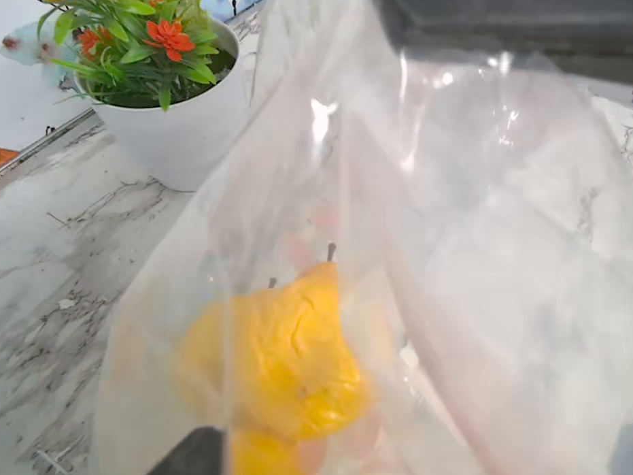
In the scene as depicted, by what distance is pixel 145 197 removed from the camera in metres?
0.476

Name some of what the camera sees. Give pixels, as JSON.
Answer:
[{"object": "pear", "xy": [286, 358]}, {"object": "bag", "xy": [493, 209]}]

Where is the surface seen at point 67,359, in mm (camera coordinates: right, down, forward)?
(-178, 82, 399)

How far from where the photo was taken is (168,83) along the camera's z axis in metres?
0.363

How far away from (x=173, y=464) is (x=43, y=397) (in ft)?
1.134

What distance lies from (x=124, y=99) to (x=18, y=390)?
0.689 ft

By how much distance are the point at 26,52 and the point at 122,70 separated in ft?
0.666

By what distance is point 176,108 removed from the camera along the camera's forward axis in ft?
1.192

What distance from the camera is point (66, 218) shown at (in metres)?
0.470

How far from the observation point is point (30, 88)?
0.511m

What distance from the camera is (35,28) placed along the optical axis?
486mm

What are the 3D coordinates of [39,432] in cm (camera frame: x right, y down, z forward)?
(-18.1, 12.1, 37.4)

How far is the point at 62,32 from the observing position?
0.338 meters

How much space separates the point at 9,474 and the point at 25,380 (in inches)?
2.29

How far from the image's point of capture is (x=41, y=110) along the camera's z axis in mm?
530
